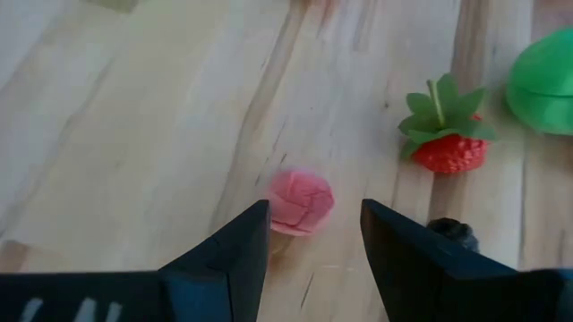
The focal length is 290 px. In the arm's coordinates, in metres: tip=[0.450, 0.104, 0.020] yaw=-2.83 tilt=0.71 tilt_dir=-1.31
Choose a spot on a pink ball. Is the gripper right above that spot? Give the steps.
Pink ball: at (299, 195)
Spot straight below the gripper: (316, 216)
Gap right in the image ≈ -0.007 m
Gap up in the image ≈ 0.008 m
Image right, in the arm's axes = (cos(yaw), sin(yaw)) = (cos(-2.83), sin(-2.83)) = (-0.952, -0.307)
Image up, in the arm's axes = (-sin(yaw), cos(yaw)) = (0.307, -0.952)
Move = gap right × image right + gap up × image up = -0.007 × (-0.952, -0.307) + 0.008 × (0.307, -0.952) = (0.009, -0.005) m
New position = tip + move = (0.450, 0.104) + (0.009, -0.005) = (0.459, 0.099) m
Distance to move = √(0.009² + (-0.005)²) = 0.010 m
Lined up (within 0.02 m)? 0.010 < 0.02, so yes
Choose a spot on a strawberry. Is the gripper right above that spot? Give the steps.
Strawberry: at (448, 133)
Spot straight below the gripper: (316, 216)
Gap right in the image ≈ 0.057 m
Gap up in the image ≈ 0.034 m
Image right, in the arm's axes = (cos(yaw), sin(yaw)) = (cos(-2.83), sin(-2.83)) = (-0.952, -0.307)
Image up, in the arm's axes = (-sin(yaw), cos(yaw)) = (0.307, -0.952)
Move = gap right × image right + gap up × image up = 0.057 × (-0.952, -0.307) + 0.034 × (0.307, -0.952) = (-0.044, -0.050) m
New position = tip + move = (0.450, 0.104) + (-0.044, -0.050) = (0.406, 0.054) m
Distance to move = √((-0.044)² + (-0.050)²) = 0.067 m
Lined up (within 0.02 m)? 0.067 ≥ 0.02, so no
